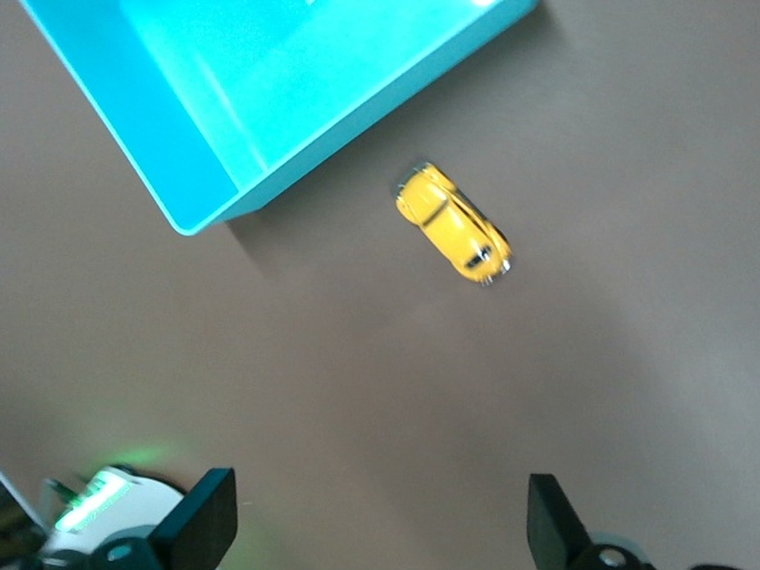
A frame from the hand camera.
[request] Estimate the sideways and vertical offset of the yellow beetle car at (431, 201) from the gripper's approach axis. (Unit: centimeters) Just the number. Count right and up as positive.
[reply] [2.4, 13.2]
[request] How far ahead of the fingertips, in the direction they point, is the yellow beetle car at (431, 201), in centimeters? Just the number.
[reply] 25.7
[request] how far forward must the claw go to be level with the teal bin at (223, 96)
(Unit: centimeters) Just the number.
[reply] 30.1
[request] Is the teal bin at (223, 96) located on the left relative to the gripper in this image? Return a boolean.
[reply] True
